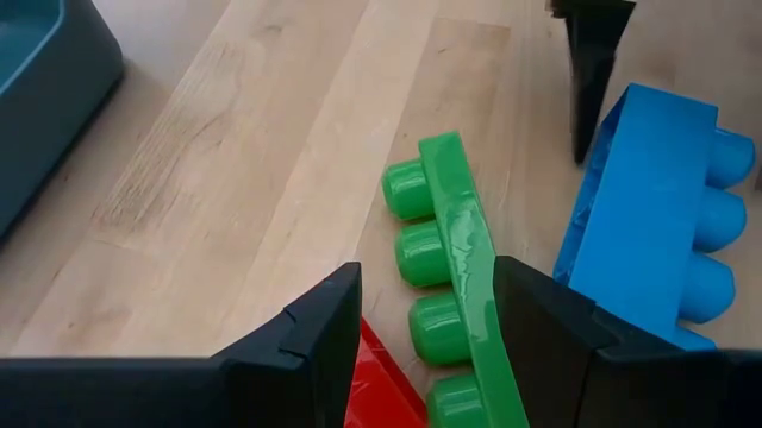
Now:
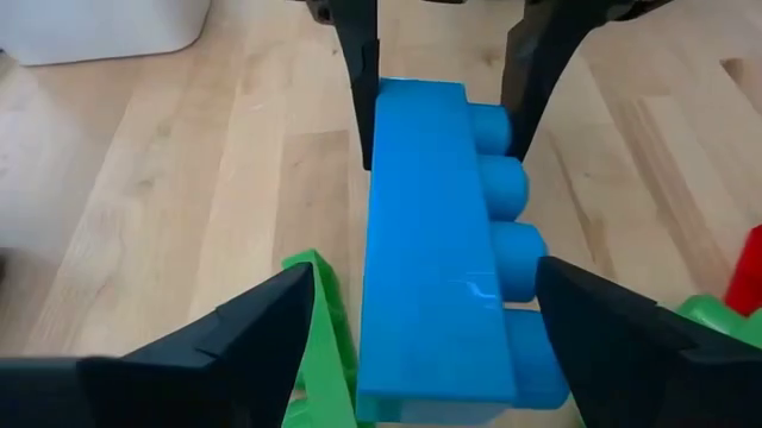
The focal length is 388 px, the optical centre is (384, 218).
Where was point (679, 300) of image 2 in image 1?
out of view
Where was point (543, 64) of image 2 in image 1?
out of view
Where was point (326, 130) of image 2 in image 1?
[484, 21]
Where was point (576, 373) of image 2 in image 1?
on the gripper
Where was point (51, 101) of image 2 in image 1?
out of view
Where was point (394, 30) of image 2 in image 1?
out of view
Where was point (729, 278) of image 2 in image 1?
out of view
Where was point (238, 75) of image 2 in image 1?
out of view
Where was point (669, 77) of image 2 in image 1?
out of view
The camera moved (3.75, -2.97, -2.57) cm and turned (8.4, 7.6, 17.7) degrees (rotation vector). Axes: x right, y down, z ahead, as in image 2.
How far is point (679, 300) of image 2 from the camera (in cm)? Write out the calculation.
Same point in image 1: out of view, so can't triangulate
Depth ≈ 19.8 cm
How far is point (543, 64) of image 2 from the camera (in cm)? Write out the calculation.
Same point in image 1: out of view, so can't triangulate
Depth ≈ 14.8 cm
